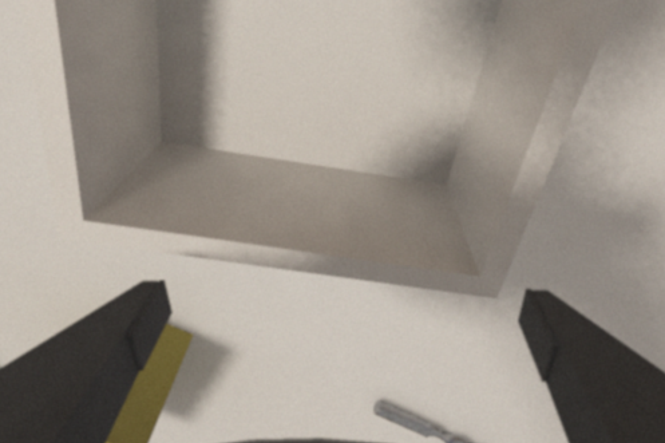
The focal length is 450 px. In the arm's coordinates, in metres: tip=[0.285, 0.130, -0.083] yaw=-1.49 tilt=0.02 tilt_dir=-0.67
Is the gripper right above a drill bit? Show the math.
Drill bit: at (428, 430)
Going straight down, the gripper lands at: (345, 265)
Offset right in the picture ≈ 0.039 m
Offset up in the picture ≈ -0.136 m
Picture right, in the arm's axes = (cos(yaw), sin(yaw)) = (cos(-1.49), sin(-1.49)) = (0.081, -0.997)
Picture up, in the arm's axes = (-sin(yaw), cos(yaw)) = (0.997, 0.081)
Move = offset right × picture right + offset up × picture up = 0.039 × (0.081, -0.997) + (-0.136) × (0.997, 0.081) = (-0.132, -0.050) m
Target = tip + move = (0.285, 0.130) + (-0.132, -0.050) = (0.153, 0.080) m
Length of the move = √((-0.132)² + (-0.050)²) = 0.141 m
Lined up (within 0.02 m)? 0.141 ≥ 0.02, so no
